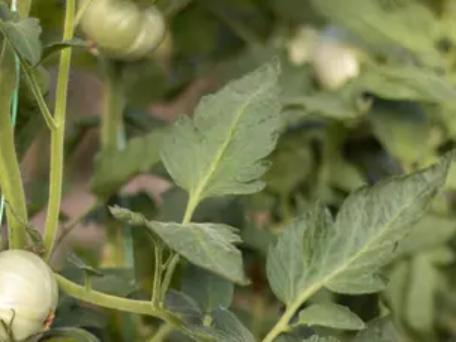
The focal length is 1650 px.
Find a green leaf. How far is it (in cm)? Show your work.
Pixel: (351, 237)
Edge pixels: (273, 290), (450, 159)
Size in pixels = √((450 − 273)² + (290 − 159)²) = 220 px
Physical size ≈ 11.1 cm
Distance = focal length × physical size ÷ size in pixels = 1650 × 11.1 ÷ 220 = 83.2 cm
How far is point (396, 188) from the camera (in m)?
0.829
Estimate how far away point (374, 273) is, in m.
0.834
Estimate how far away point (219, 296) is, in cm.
90.3
